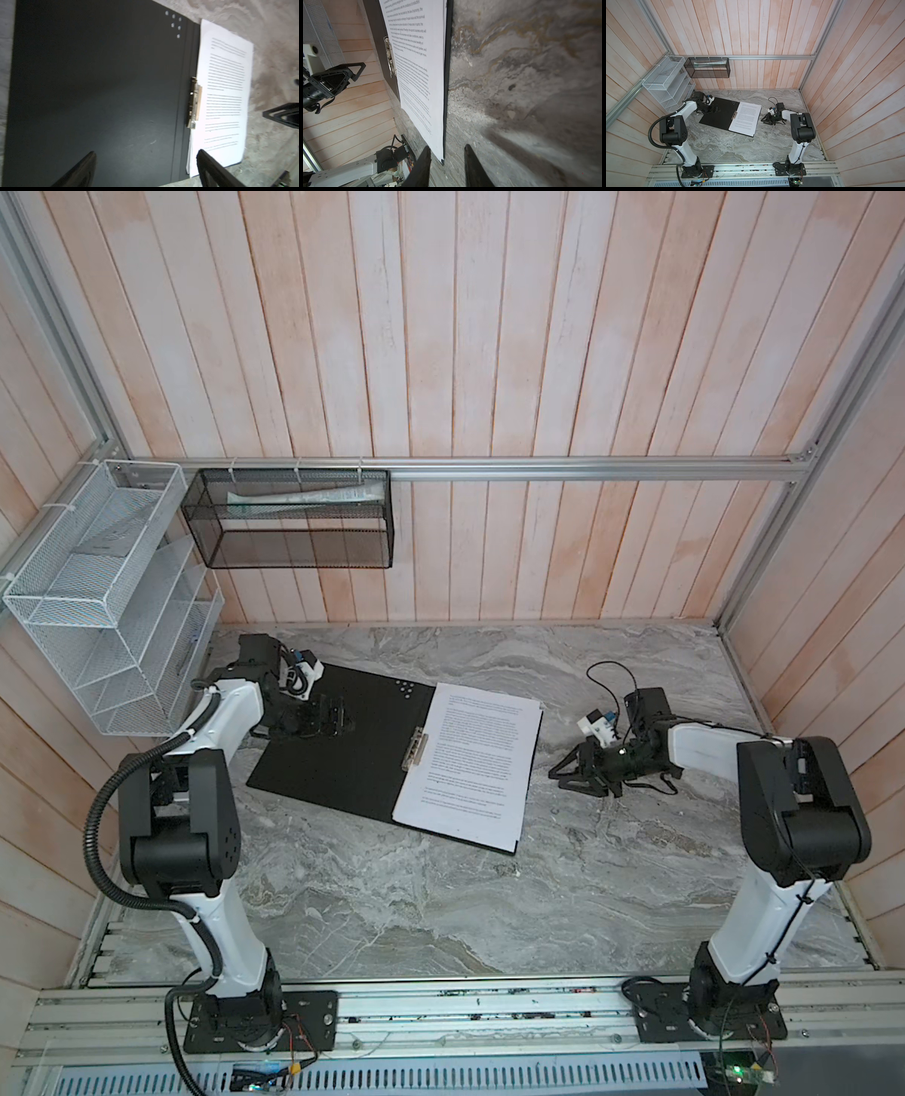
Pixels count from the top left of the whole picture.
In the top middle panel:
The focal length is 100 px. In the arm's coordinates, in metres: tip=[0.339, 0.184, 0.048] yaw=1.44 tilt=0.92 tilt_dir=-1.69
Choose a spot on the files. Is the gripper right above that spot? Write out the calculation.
Files: at (416, 73)
Spot straight below the gripper: (469, 131)
Error right in the image ≈ -0.118 m
Error up in the image ≈ 0.033 m
Image right, in the arm's axes = (cos(yaw), sin(yaw)) = (cos(1.44), sin(1.44)) = (0.130, 0.991)
Image up, in the arm's axes = (-sin(yaw), cos(yaw)) = (-0.991, 0.130)
Move = error right · image right + error up · image up = -0.118 · (0.130, 0.991) + 0.033 · (-0.991, 0.130) = (-0.048, -0.113) m
Goal = tip + move = (0.339, 0.184) + (-0.048, -0.113) = (0.291, 0.071) m
Distance to move = √((-0.048)² + (-0.113)²) = 0.123 m
Lined up (within 0.02 m)? 0.123 ≥ 0.02, so no
